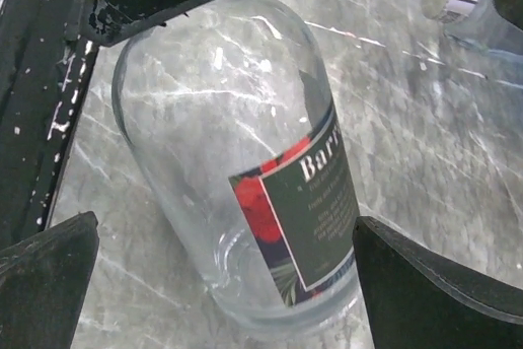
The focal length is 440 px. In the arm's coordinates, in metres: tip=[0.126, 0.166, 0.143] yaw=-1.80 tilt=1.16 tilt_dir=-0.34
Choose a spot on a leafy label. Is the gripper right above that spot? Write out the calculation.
Leafy label: at (295, 195)
Spot straight below the gripper: (200, 243)
Error right in the image: about 0.032 m
Error up in the image: about 0.017 m
Image right, in the arm's axes = (cos(yaw), sin(yaw)) = (cos(-1.80), sin(-1.80)) = (-0.227, -0.974)
Image up, in the arm's axes = (-sin(yaw), cos(yaw)) = (0.974, -0.227)
Move = error right * image right + error up * image up = 0.032 * (-0.227, -0.974) + 0.017 * (0.974, -0.227) = (0.009, -0.035) m
Goal = tip + move = (0.126, 0.166) + (0.009, -0.035) = (0.135, 0.131) m
Length of the move = sqrt(0.009^2 + (-0.035)^2) = 0.036 m
Lined up (within 0.02 m)? 0.036 >= 0.02, so no
